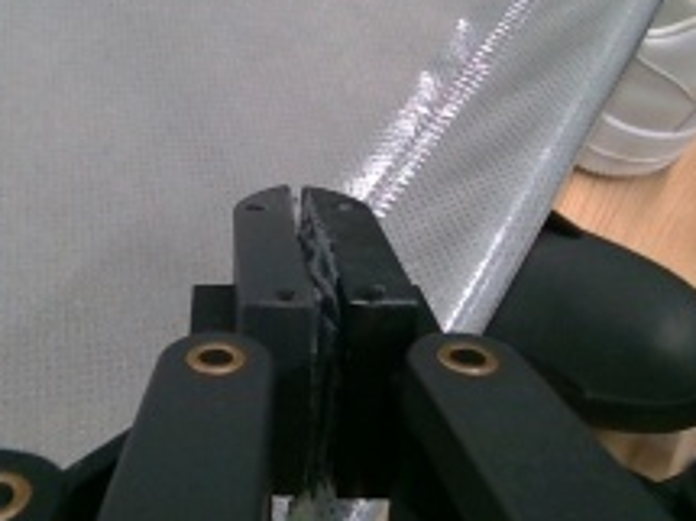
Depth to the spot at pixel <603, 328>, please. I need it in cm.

31.2cm

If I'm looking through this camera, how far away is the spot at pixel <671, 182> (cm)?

43.6cm

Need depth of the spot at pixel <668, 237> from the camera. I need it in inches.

16.3in

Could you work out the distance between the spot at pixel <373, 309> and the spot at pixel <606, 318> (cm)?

25.6cm

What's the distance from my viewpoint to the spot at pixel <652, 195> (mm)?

426mm

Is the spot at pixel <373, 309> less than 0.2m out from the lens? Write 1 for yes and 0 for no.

1

